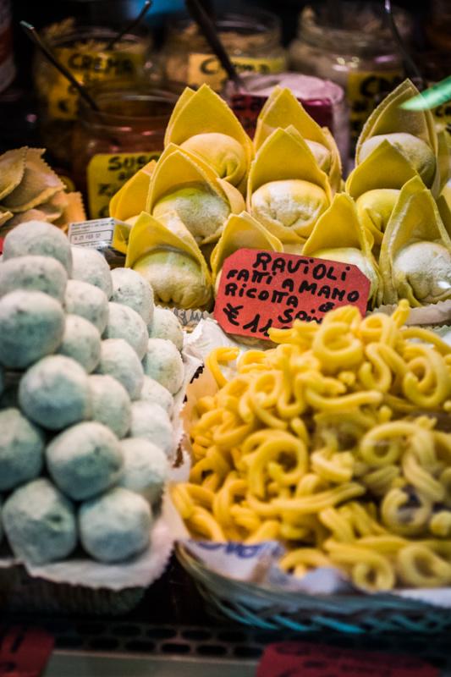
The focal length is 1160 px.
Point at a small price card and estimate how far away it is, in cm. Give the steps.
Location: (283, 291)
Edge pixels: (216, 299), (368, 283)
Size in pixels = sqrt((368 - 216)^2 + (299 - 283)^2) = 153 px
Real size ≈ 9.8 cm
Distance from the camera = focal length * real size / size in pixels = 1160 * 9.8 / 153 = 74.3 cm
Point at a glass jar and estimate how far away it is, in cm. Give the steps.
Location: (85, 70)
Edge pixels: (40, 126), (116, 31)
Size in pixels = sqrt((116 - 40)^2 + (126 - 31)^2) = 122 px
Real size ≈ 10.6 cm
Distance from the camera = focal length * real size / size in pixels = 1160 * 10.6 / 122 = 100.8 cm
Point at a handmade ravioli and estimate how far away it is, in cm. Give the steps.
Location: (287, 187)
Edge pixels: (280, 129), (294, 243)
Size in pixels = sqrt((294 - 280)^2 + (243 - 129)^2) = 115 px
Real size ≈ 7.8 cm
Distance from the camera = focal length * real size / size in pixels = 1160 * 7.8 / 115 = 78.7 cm
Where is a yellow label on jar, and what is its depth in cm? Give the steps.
Location: (219, 75)
Edge pixels: (188, 72), (286, 63)
Size in pixels = sqrt((286 - 188)^2 + (72 - 63)^2) = 98 px
Real size ≈ 8.7 cm
Distance from the camera = focal length * real size / size in pixels = 1160 * 8.7 / 98 = 103.0 cm
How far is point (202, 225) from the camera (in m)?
0.791
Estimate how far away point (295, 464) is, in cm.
62.4
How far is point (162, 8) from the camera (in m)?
1.177
